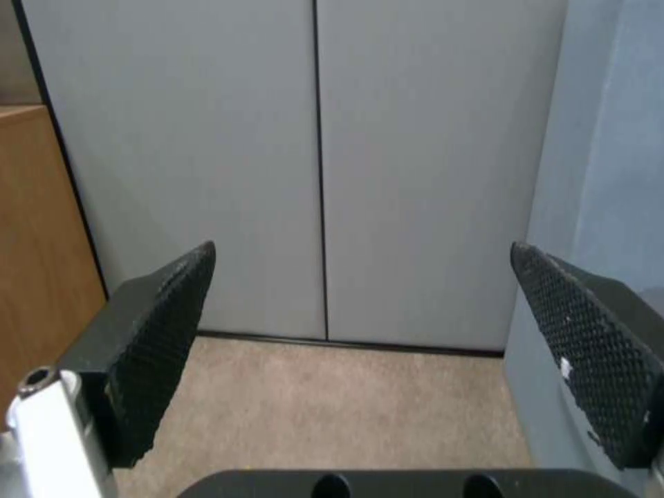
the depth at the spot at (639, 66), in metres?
0.366 metres

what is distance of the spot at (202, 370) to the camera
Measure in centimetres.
76.9 centimetres

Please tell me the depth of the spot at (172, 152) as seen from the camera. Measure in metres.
0.674 metres

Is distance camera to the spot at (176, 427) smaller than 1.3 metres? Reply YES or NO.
YES

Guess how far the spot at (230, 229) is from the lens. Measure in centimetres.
73.1 centimetres

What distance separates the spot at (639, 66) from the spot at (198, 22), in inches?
24.4 inches

